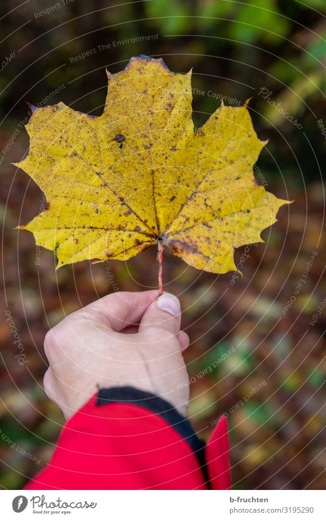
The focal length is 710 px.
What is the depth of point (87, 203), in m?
0.503
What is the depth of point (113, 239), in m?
0.511
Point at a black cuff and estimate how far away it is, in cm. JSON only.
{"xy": [157, 410], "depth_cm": 52.9}
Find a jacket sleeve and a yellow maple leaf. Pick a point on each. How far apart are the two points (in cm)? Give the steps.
Jacket sleeve: pixel (133, 447), depth ≈ 51.6 cm
Yellow maple leaf: pixel (147, 174), depth ≈ 49.8 cm
Offset in the image plane ≈ 19.6 cm
Depth offset = 51.6 − 49.8 = 1.8 cm
Distance = √(offset in the image plane² + depth offset²) = √(19.6² + 1.8²) = 19.7 cm
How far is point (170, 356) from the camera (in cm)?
55.0
